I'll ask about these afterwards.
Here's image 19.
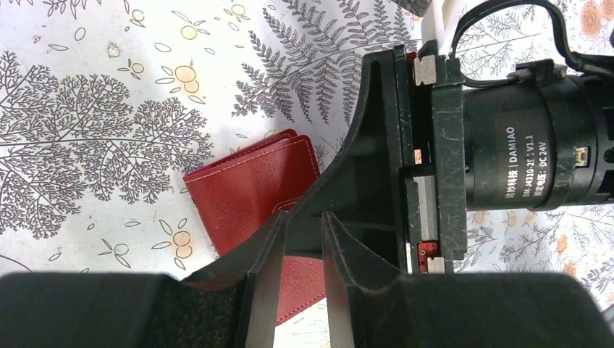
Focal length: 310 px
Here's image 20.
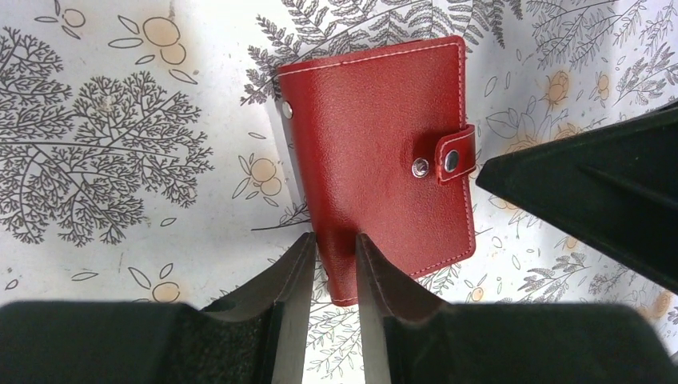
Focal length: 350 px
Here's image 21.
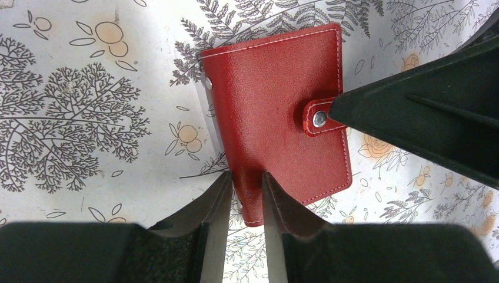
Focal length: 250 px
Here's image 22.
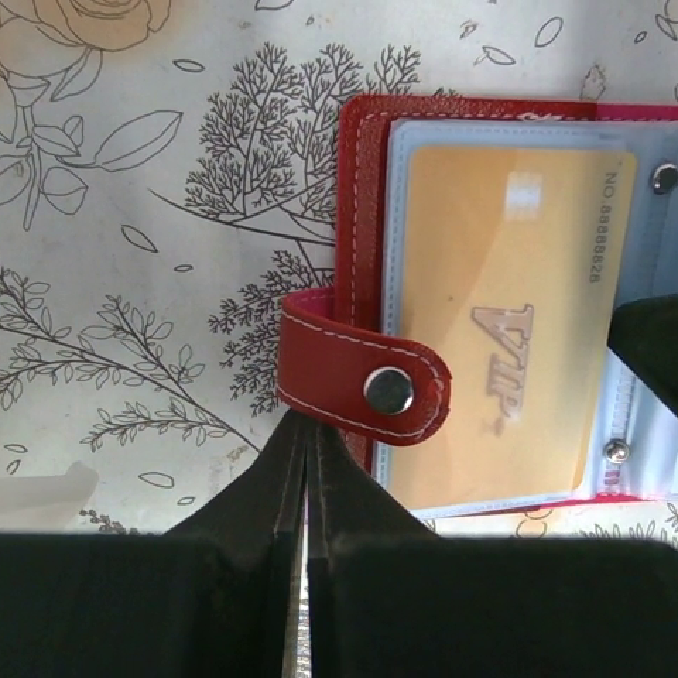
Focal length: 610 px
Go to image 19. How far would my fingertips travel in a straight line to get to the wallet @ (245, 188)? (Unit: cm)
4.7 cm
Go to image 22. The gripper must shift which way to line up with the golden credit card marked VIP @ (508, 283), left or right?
right
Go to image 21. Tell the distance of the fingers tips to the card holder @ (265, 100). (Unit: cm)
4.5 cm
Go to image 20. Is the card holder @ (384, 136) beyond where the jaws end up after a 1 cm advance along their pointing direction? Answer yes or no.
yes
